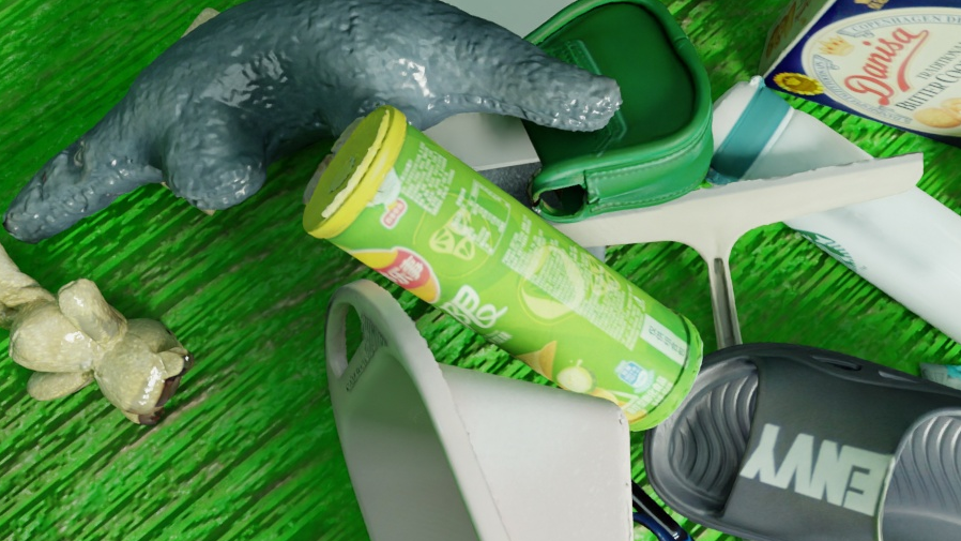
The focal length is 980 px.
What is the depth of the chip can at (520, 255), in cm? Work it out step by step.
Opposite edges: (328, 156), (693, 381)
Real span parallel to the image plane: about 21.8 cm
Span in pixels = sqrt((693 - 328)^2 + (381 - 156)^2) = 429 px
Depth = focal length * real span / span in pixels = 980 * 21.8 / 429 = 49.8 cm
